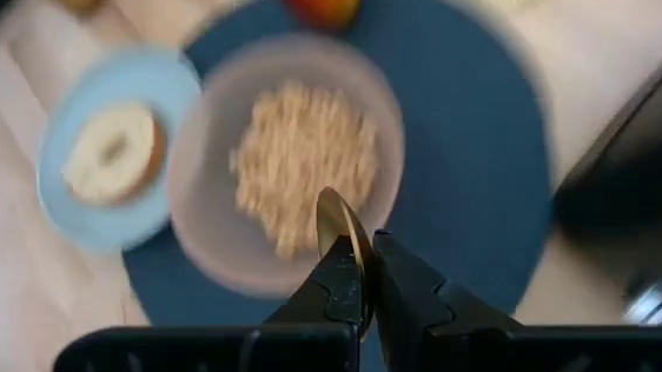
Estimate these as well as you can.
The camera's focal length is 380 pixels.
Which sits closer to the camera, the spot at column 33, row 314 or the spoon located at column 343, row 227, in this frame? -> spoon located at column 343, row 227
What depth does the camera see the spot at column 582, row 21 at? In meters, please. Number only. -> 0.291
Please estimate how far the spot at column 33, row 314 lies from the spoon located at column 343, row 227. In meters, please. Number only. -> 0.411
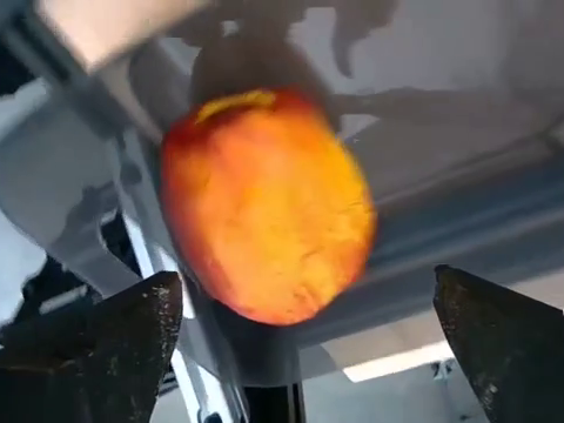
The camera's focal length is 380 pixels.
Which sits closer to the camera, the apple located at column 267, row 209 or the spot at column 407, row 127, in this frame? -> apple located at column 267, row 209
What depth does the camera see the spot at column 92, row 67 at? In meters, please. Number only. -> 0.153
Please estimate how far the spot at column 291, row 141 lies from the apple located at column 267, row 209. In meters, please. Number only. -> 0.023
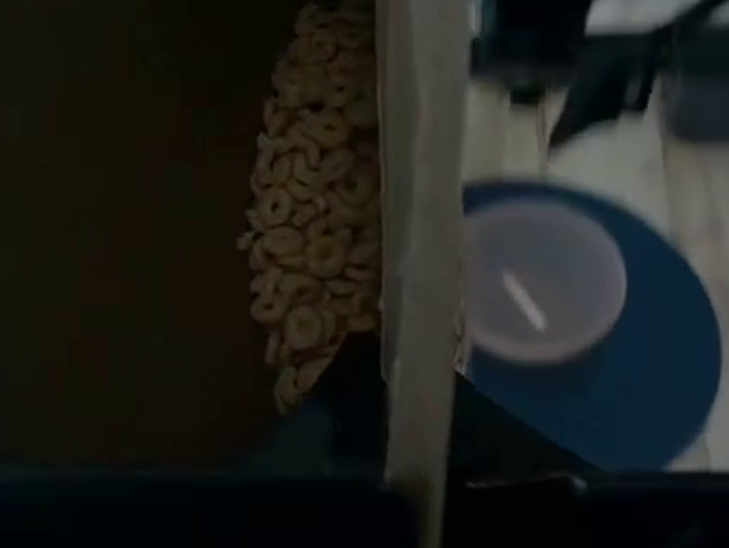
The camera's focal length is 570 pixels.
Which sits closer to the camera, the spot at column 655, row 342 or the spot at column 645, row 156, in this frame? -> spot at column 655, row 342
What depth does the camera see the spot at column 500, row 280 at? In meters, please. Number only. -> 0.623
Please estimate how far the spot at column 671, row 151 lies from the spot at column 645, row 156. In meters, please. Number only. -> 0.033
